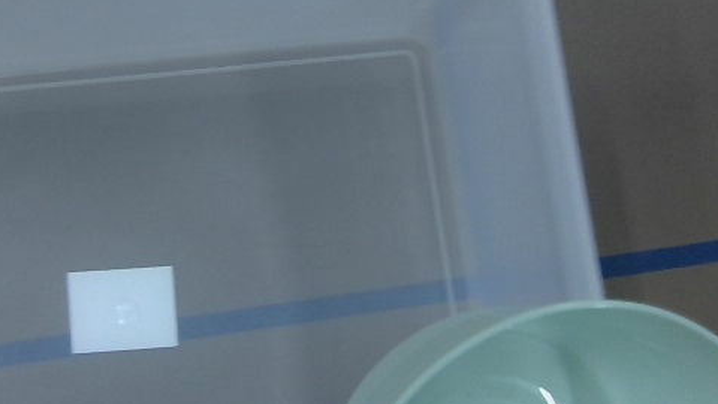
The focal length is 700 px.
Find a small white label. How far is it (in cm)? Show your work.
Position in the image: (120, 308)
Edge pixels: (69, 313), (173, 306)
Apparent size = √((173 - 69)² + (313 - 306)²) = 104 px
True size ≈ 4.4 cm
Depth = focal length · true size / apparent size = 700 · 4.4 / 104 = 29.6 cm
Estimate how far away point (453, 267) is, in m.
0.30
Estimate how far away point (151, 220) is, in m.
0.30
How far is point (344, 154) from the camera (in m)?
0.30
